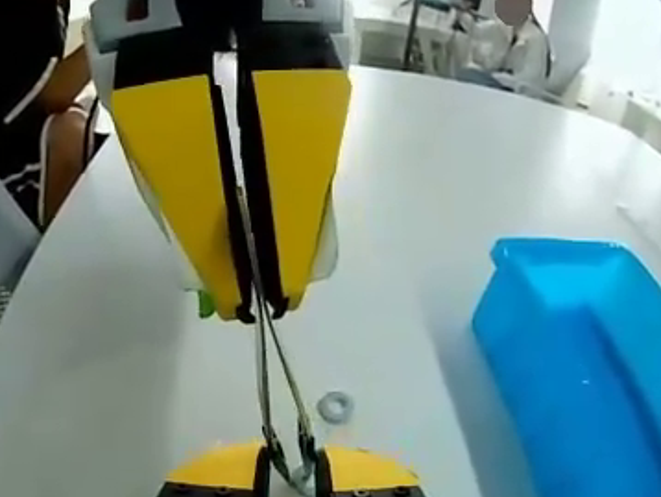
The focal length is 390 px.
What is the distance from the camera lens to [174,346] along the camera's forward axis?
17.4 cm

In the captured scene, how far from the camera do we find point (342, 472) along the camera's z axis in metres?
0.087

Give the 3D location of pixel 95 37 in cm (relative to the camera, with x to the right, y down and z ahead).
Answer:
(-5.9, -5.6, 7.7)

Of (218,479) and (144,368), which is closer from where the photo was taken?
(218,479)

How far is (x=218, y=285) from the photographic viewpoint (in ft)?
0.235

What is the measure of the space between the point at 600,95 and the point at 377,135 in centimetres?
326.7

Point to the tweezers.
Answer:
(264, 375)

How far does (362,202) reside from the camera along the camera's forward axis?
11.66 inches

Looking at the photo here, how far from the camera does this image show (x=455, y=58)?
206.4 cm

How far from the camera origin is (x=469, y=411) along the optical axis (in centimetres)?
16.6

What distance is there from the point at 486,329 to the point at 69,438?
20.7cm

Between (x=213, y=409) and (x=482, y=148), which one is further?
(x=482, y=148)

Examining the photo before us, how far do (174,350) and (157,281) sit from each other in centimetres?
5.1

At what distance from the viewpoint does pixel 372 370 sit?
7.03 inches

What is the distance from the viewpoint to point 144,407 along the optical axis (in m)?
0.145

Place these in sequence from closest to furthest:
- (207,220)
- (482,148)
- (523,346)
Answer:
1. (207,220)
2. (523,346)
3. (482,148)

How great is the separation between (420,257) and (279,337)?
0.365ft

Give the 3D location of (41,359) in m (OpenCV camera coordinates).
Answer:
(-0.143, 0.054, 0.151)
